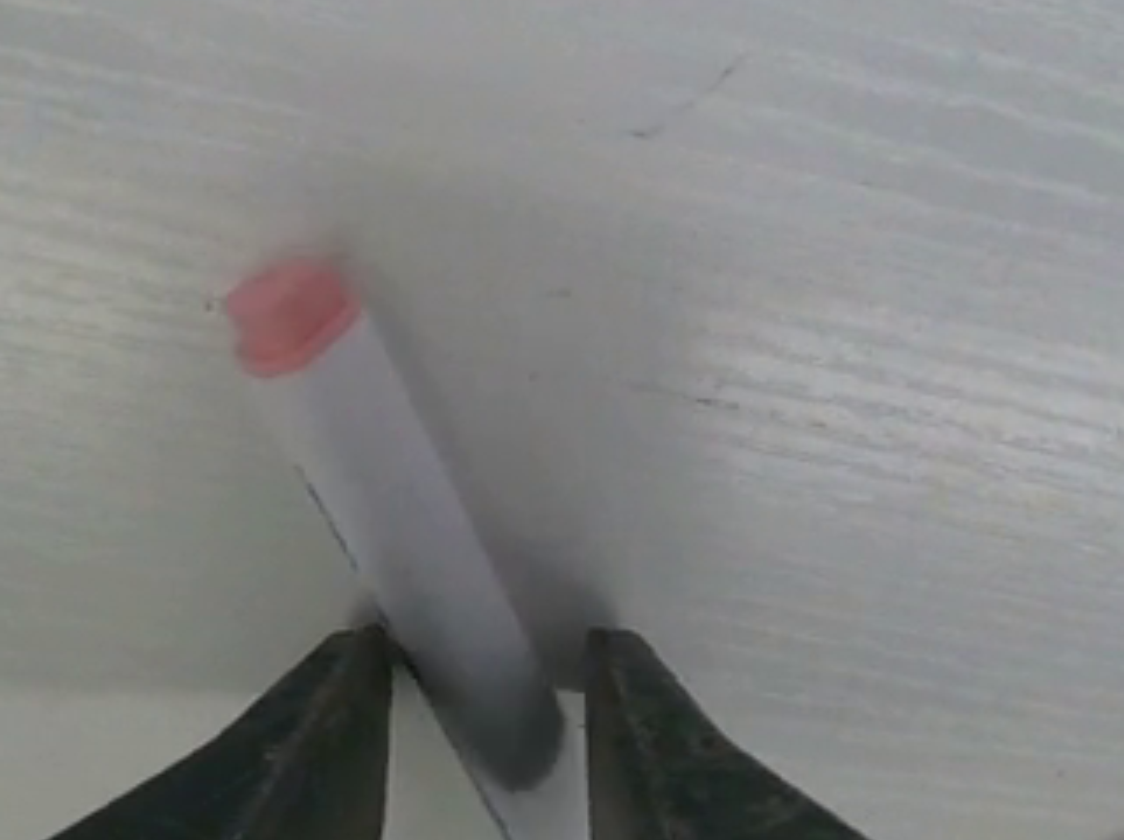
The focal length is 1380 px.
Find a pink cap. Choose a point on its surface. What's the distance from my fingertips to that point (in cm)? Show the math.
Where the fingertips would meet: at (484, 652), depth ≈ 14.9 cm
Pink cap: at (292, 309), depth ≈ 12.8 cm
Ahead = object depth - fingertip depth = 12.8 - 14.9 = -2.1 cm
Right of the fingertips ≈ -1.7 cm
Down from the fingertips ≈ -3.4 cm
Total distance = sqrt(ahead^2 + right^2 + down^2) = sqrt((-2.1)^2 + (-1.7)^2 + (-3.4)^2) = 4.3 cm
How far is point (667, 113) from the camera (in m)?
0.12
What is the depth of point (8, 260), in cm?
12.5
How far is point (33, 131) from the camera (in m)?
0.12
